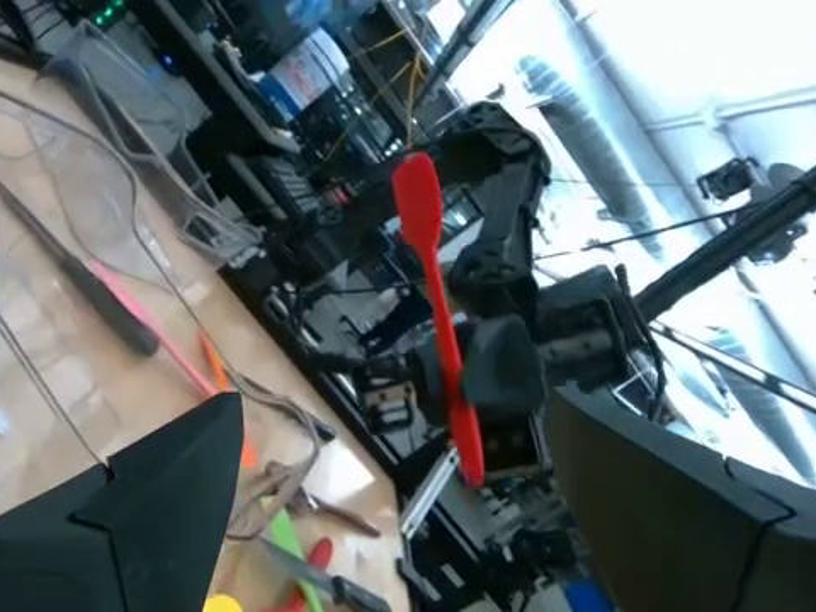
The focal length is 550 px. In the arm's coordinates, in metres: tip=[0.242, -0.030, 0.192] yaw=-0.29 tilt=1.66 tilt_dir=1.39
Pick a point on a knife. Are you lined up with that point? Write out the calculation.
Knife: at (337, 585)
Spot straight below the gripper: below the image
Offset right in the image: about 0.198 m
Offset up in the image: about 0.275 m
Image right, in the arm's axes = (cos(yaw), sin(yaw)) = (cos(-0.29), sin(-0.29)) = (0.958, -0.286)
Image up, in the arm's axes = (-sin(yaw), cos(yaw)) = (0.286, 0.958)
Move = offset right * image right + offset up * image up = 0.198 * (0.958, -0.286) + 0.275 * (0.286, 0.958) = (0.268, 0.207) m
New position = tip + move = (0.242, -0.030) + (0.268, 0.207) = (0.510, 0.177) m
Length of the move = sqrt(0.268^2 + 0.207^2) = 0.339 m
Lined up (within 0.02 m)? 0.339 >= 0.02, so no
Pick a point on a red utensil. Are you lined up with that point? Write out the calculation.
Red utensil: at (420, 204)
Spot straight below the gripper: below the image
Offset right in the image: about -0.005 m
Offset up in the image: about 0.242 m
Image right, in the arm's axes = (cos(yaw), sin(yaw)) = (cos(-0.29), sin(-0.29)) = (0.958, -0.286)
Image up, in the arm's axes = (-sin(yaw), cos(yaw)) = (0.286, 0.958)
Move = offset right * image right + offset up * image up = -0.005 * (0.958, -0.286) + 0.242 * (0.286, 0.958) = (0.064, 0.233) m
New position = tip + move = (0.242, -0.030) + (0.064, 0.233) = (0.306, 0.203) m
Length of the move = sqrt(0.064^2 + 0.233^2) = 0.242 m
Lined up (within 0.02 m)? 0.242 >= 0.02, so no
